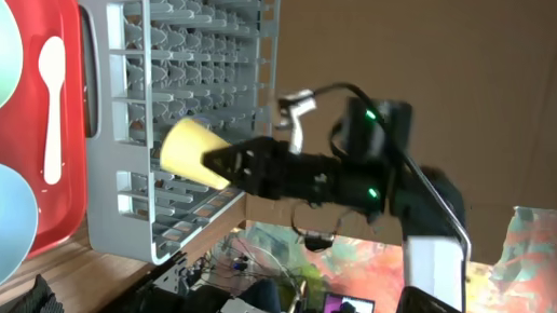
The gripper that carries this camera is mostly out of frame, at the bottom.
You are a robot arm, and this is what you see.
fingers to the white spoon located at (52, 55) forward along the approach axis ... 312 millimetres
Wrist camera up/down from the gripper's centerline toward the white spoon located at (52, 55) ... up
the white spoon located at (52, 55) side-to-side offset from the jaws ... left by 185 millimetres
